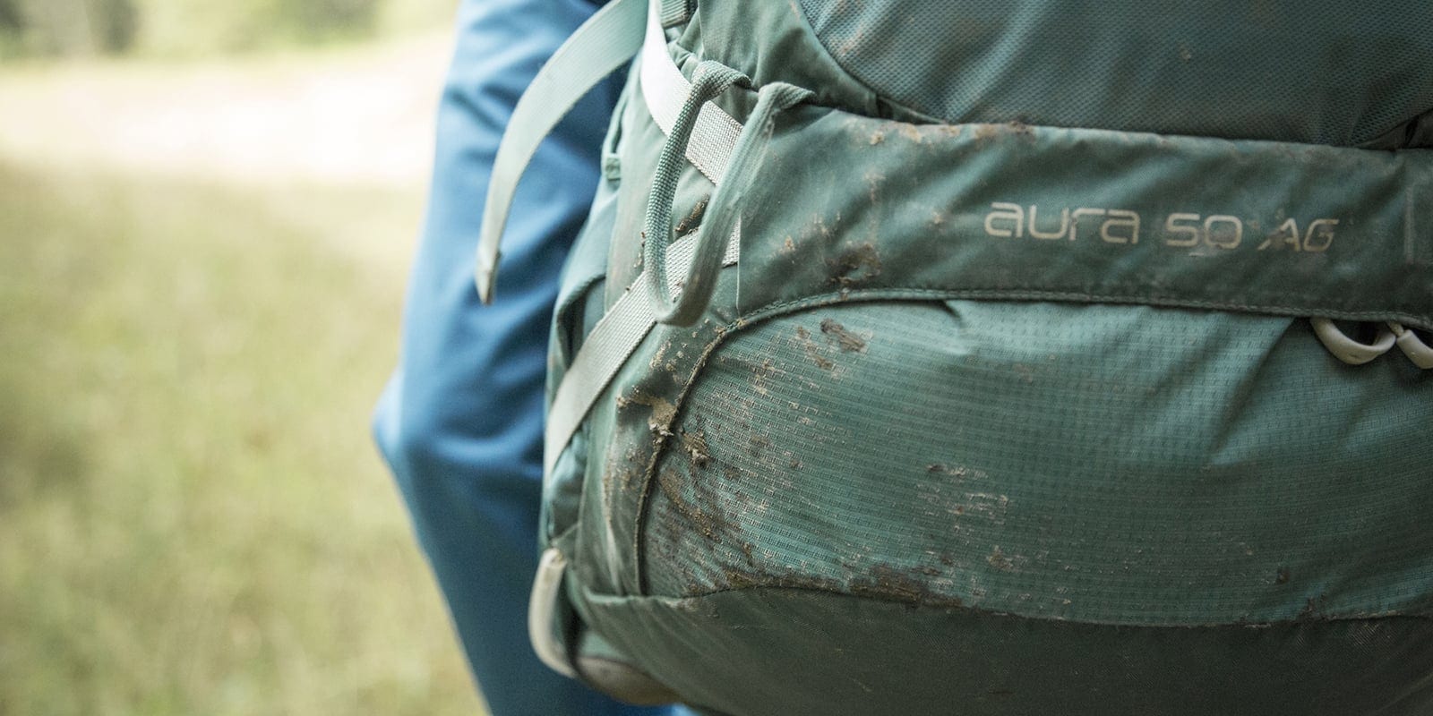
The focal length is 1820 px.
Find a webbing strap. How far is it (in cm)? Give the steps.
Pixel: (613, 348)
Edge pixels: (544, 472), (695, 236)
Size in the image = sqrt((695 - 544)**2 + (472 - 236)**2) = 280 px
Actual size ~ 8.3 cm
Depth = focal length * actual size / size in the image = 1820 * 8.3 / 280 = 54.0 cm
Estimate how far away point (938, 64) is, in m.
0.475
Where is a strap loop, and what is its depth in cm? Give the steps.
Pixel: (668, 175)
Edge pixels: (656, 312), (708, 61)
Size in the image = sqrt((708 - 656)**2 + (312 - 61)**2) = 256 px
Actual size ~ 7.0 cm
Depth = focal length * actual size / size in the image = 1820 * 7.0 / 256 = 49.8 cm
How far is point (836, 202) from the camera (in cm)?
48.1
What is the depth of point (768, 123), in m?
0.481
